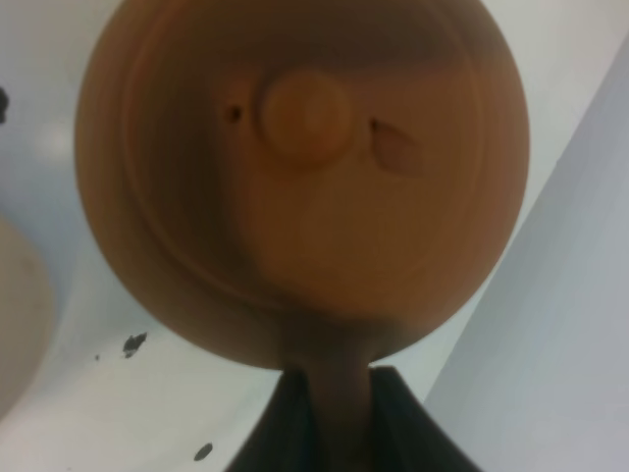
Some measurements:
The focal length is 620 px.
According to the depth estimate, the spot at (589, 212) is 0.43 m from the camera.
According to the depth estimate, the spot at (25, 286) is 0.19 m from the camera.
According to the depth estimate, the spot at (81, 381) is 0.23 m from the camera.
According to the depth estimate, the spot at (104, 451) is 0.26 m from the camera.
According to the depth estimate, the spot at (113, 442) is 0.26 m from the camera.
